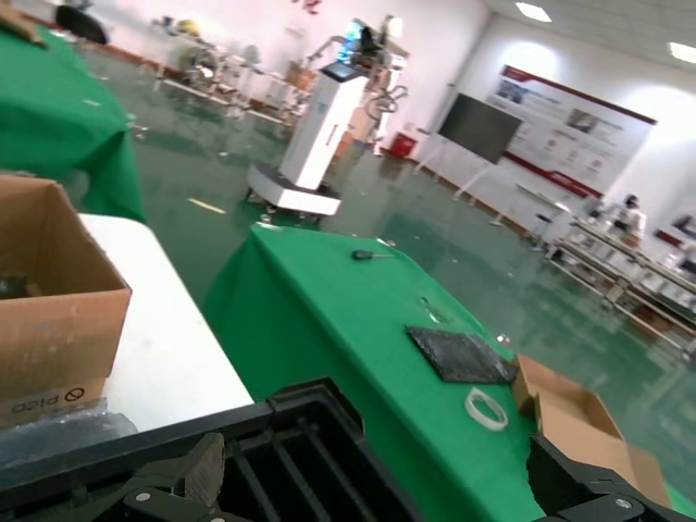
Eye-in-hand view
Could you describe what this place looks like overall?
It looks like a large indoor workshop or lab with a shiny green floor and white walls, seen at a tilt. Tables covered in green cloth hold a few items, including an open cardboard box, and a tall white machine on a wheeled base stands farther back. A dark screen on a stand and a big wall poster are in the background.
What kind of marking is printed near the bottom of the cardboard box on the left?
Dark lettering and a round symbol
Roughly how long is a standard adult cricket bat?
Just under one metre
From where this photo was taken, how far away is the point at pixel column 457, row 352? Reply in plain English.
The point at pixel column 457, row 352 sits about 3.4 feet away.
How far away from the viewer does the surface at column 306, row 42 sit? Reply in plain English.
That's 22.1 feet.
